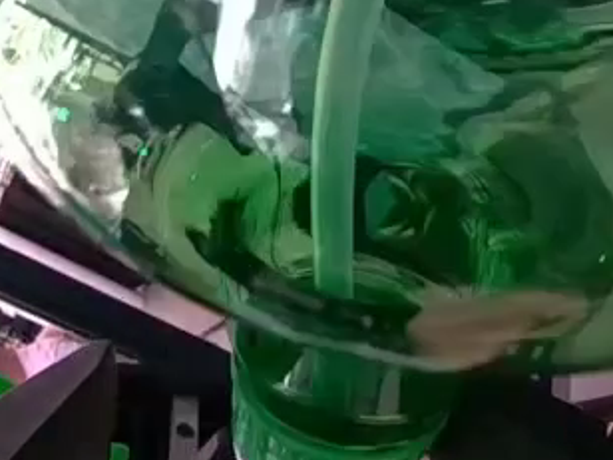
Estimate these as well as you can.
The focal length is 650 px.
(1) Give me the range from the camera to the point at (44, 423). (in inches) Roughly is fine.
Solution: 3 inches
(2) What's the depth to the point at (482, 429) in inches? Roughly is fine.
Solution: 3 inches
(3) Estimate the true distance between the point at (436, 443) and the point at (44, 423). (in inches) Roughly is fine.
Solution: 2 inches
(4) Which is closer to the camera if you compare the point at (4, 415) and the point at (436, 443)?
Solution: The point at (4, 415)
